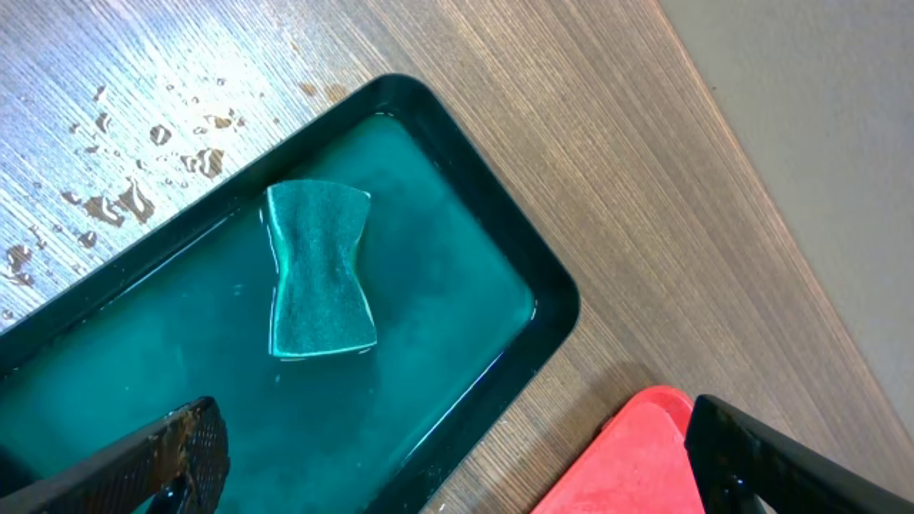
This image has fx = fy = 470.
Distance the end effector must still advance to draw even with the dark green tray at pixel x=394, y=94? Tell me briefly. 21.5 centimeters or so.
What is the separation between the fingertips and the green sponge at pixel x=316, y=209? Tell me briefly. approx 17.1 centimeters
Would lining up on the dark green tray at pixel x=394, y=94 mean heading right? no
According to the camera on the gripper, do we move up or down to point at the dark green tray at pixel x=394, y=94? Tell me briefly. Up, in the camera frame.
